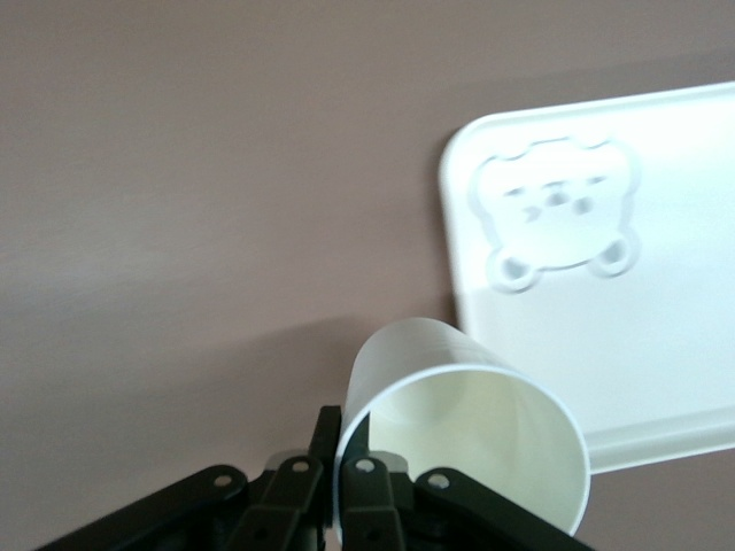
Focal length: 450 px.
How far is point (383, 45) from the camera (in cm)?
25.1
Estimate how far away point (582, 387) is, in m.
0.27
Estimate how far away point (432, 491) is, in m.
0.11
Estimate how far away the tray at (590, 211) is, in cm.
27.5
